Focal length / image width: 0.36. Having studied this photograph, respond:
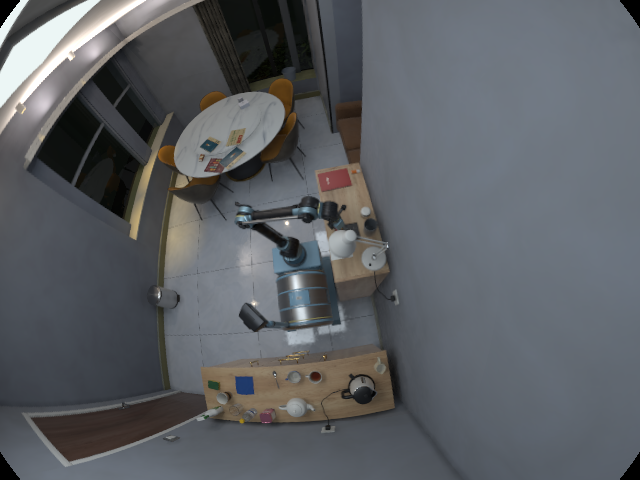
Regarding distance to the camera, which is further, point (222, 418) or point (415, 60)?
point (222, 418)

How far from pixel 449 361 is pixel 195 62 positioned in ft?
14.151

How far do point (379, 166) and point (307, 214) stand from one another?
45.9cm

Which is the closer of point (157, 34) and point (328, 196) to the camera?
point (328, 196)

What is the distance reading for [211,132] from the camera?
7.986 ft

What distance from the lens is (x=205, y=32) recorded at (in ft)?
6.536

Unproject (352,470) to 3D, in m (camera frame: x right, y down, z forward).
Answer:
(0.138, 0.980, 0.627)

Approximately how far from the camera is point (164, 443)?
76.2cm

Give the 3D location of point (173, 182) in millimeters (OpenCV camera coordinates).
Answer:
(-2388, -937, 3170)

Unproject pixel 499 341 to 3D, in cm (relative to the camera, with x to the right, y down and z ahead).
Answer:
(37.8, 21.3, 35.0)

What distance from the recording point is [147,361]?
1916mm

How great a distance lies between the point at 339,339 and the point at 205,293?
5.432ft

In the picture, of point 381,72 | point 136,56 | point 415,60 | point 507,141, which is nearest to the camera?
point 507,141

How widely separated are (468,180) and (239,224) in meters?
1.100

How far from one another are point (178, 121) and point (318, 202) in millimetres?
4005

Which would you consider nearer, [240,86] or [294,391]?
[294,391]

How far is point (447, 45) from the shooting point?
0.303 metres

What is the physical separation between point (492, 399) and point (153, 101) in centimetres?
486.2

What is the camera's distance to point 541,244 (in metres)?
0.235

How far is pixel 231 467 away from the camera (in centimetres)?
66.1

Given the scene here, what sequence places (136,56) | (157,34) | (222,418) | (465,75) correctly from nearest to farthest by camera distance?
1. (465,75)
2. (222,418)
3. (157,34)
4. (136,56)

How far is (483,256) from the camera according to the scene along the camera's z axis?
406 mm

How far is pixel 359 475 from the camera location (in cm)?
58.0
